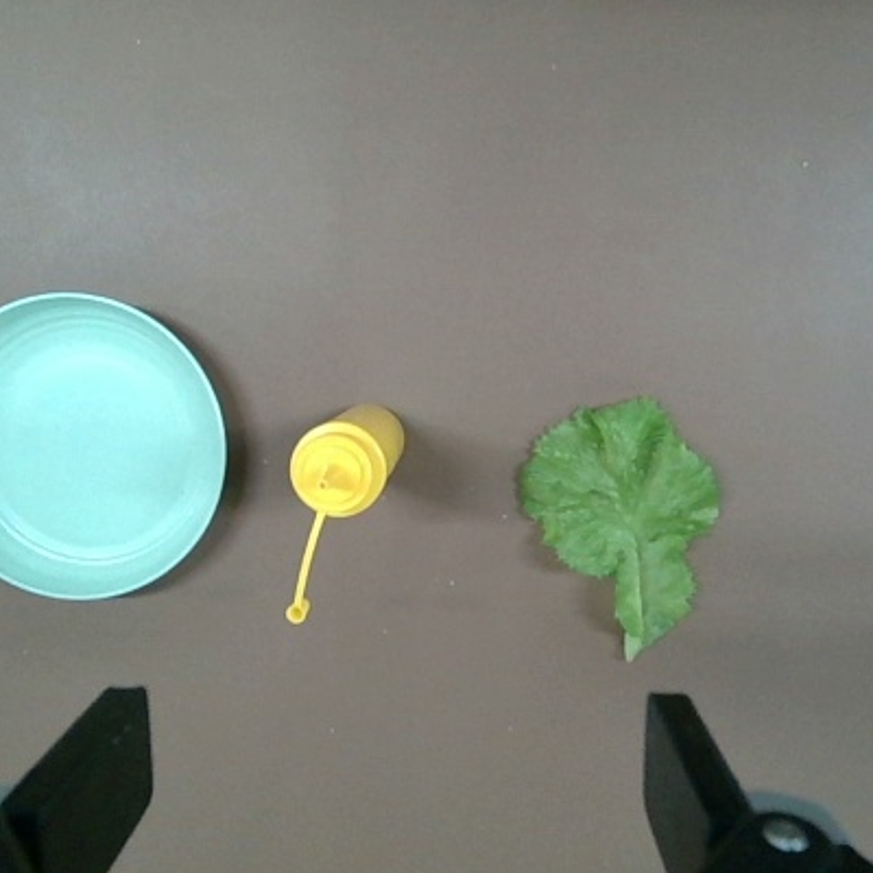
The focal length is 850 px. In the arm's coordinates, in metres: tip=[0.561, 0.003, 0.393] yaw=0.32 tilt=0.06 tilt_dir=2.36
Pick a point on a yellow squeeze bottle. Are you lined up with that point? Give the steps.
Yellow squeeze bottle: at (341, 457)
Spot straight below the gripper: (457, 460)
Offset right in the picture ≈ -0.051 m
Offset up in the picture ≈ 0.021 m
Picture right, in the arm's axes = (cos(yaw), sin(yaw)) = (cos(0.32), sin(0.32)) = (0.949, 0.315)
Picture up, in the arm's axes = (-sin(yaw), cos(yaw)) = (-0.315, 0.949)
Move = offset right * picture right + offset up * picture up = -0.051 * (0.949, 0.315) + 0.021 * (-0.315, 0.949) = (-0.055, 0.004) m
Target = tip + move = (0.561, 0.003) + (-0.055, 0.004) = (0.506, 0.007) m
Distance to move = sqrt((-0.055)^2 + 0.004^2) = 0.055 m
Lined up (within 0.02 m)? 0.055 >= 0.02, so no
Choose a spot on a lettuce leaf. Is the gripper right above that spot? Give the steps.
Lettuce leaf: at (618, 494)
Spot straight below the gripper: (457, 460)
Offset right in the picture ≈ 0.105 m
Offset up in the picture ≈ -0.022 m
Picture right, in the arm's axes = (cos(yaw), sin(yaw)) = (cos(0.32), sin(0.32)) = (0.949, 0.315)
Picture up, in the arm's axes = (-sin(yaw), cos(yaw)) = (-0.315, 0.949)
Move = offset right * picture right + offset up * picture up = 0.105 * (0.949, 0.315) + (-0.022) * (-0.315, 0.949) = (0.107, 0.012) m
Target = tip + move = (0.561, 0.003) + (0.107, 0.012) = (0.668, 0.015) m
Distance to move = sqrt(0.107^2 + 0.012^2) = 0.108 m
Lined up (within 0.02 m)? 0.108 >= 0.02, so no
